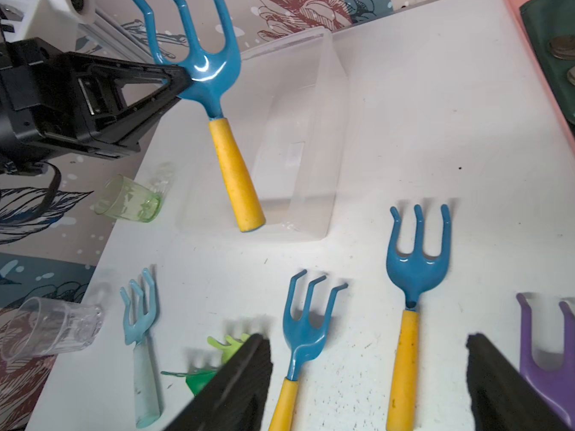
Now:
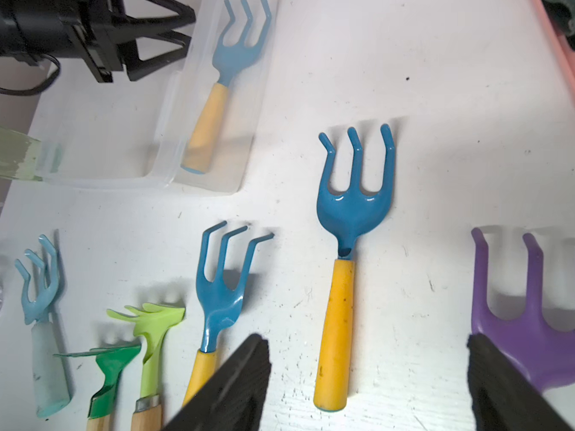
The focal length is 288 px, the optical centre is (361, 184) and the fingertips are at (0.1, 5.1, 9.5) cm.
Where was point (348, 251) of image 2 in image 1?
[414, 304]
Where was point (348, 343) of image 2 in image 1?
[414, 382]
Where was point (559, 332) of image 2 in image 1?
out of view
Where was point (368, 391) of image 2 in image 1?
[430, 426]
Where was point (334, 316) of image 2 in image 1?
[403, 358]
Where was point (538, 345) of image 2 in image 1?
out of view
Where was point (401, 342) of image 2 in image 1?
[458, 385]
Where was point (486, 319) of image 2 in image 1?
[532, 369]
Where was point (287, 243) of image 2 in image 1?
[359, 293]
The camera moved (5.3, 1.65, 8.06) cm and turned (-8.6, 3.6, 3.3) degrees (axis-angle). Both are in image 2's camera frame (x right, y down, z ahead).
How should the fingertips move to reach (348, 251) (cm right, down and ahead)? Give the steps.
Match in image 1: (414, 304)
Lens distortion: small
Without the rotation = (414, 304) rotated by (8.6, -3.6, -3.3) degrees = (399, 253)
Disparity in x = 399 − 348 = 51 px
Pixels from centre = 399 − 361 = 38 px
Depth = (focal length × move right − pixels from centre × move ahead) ÷ disparity = (288 × 5.3 − 38 × 8.06) ÷ 51 = (1526.4 − 306.28) ÷ 51 = 1220.12 ÷ 51 = 23.9 cm
Right of the camera ≈ -1.0 cm
Down from the camera ≈ 5.2 cm
Offset = (right, down, depth) − fingertips = (-1.0, 5.2, 23.9) − (0.1, 5.1, 9.5) = (-1.1, 0.1, 14.4) cm
Would closing now pinch that exact spot? no
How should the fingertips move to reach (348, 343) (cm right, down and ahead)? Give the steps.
Match in image 1: (414, 382)
Lens distortion: small
Without the rotation = (414, 382) rotated by (8.6, -3.6, -3.3) degrees = (401, 320)
Disparity in x = 401 − 348 = 53 px
Pixels from centre = 401 − 361 = 40 px
Depth = (focal length × move right − pixels from centre × move ahead) ÷ disparity = (288 × 5.3 − 40 × 8.06) ÷ 53 = (1526.4 − 322.4) ÷ 53 = 1204 ÷ 53 = 22.7 cm
Right of the camera ≈ -1.0 cm
Down from the camera ≈ 11.7 cm
Offset = (right, down, depth) − fingertips = (-1.0, 11.7, 22.7) − (0.1, 5.1, 9.5) = (-1.1, 6.6, 13.2) cm
Would closing now pinch that exact spot? no
